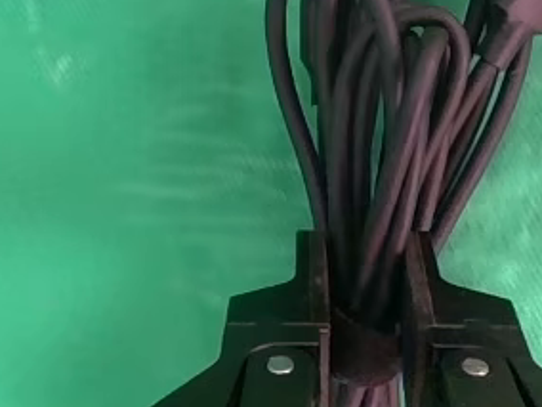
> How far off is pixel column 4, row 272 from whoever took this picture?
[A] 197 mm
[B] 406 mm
[A] 197 mm
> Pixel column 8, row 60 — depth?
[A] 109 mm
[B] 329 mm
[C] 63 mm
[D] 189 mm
[D] 189 mm
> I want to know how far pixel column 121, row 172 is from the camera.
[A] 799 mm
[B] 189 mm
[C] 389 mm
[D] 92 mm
[B] 189 mm
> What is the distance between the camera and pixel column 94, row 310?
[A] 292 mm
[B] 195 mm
[B] 195 mm
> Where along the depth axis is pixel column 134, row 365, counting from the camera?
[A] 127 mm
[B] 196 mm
[B] 196 mm
